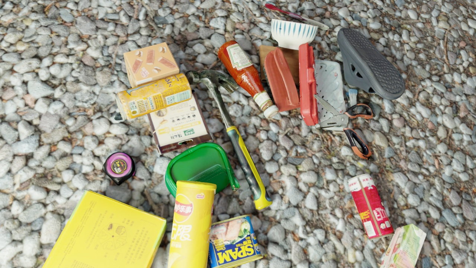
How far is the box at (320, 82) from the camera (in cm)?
82.5
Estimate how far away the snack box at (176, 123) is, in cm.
72.5
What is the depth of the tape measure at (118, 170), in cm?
67.6
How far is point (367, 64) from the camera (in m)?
0.832
